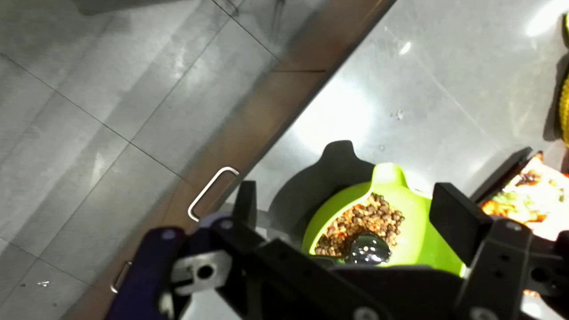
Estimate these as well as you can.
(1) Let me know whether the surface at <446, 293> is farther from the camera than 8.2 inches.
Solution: No.
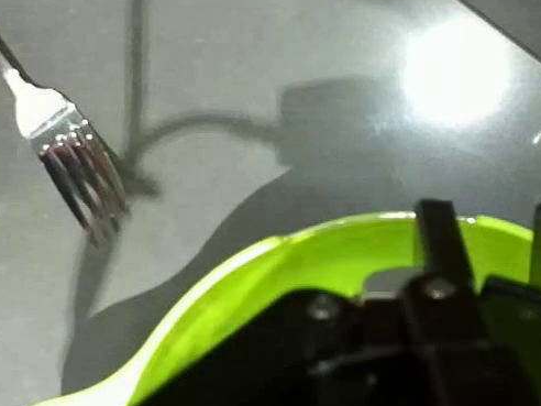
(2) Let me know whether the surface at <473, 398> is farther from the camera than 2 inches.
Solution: Yes.
